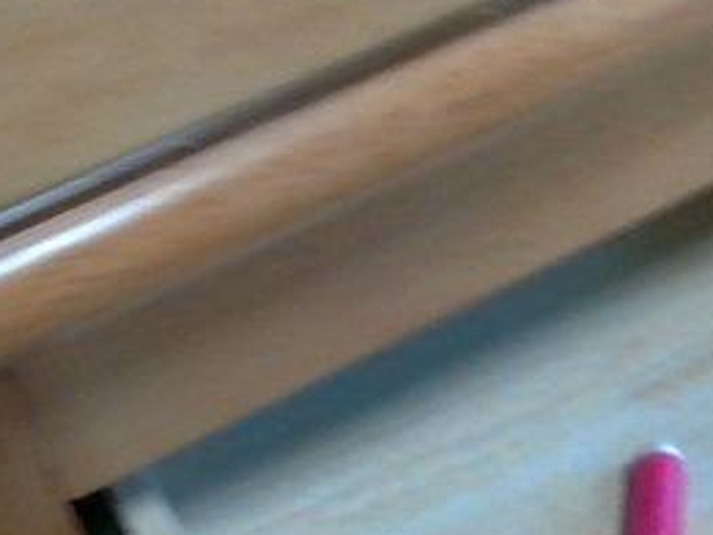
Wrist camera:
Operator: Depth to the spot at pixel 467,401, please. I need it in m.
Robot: roughly 0.365 metres
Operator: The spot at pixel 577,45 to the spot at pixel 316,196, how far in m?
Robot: roughly 0.050 metres
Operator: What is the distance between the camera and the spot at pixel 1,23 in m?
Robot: roughly 0.194 metres
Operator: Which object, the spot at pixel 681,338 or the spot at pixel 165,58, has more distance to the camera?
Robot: the spot at pixel 681,338
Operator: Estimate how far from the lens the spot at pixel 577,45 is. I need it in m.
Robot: roughly 0.187 metres
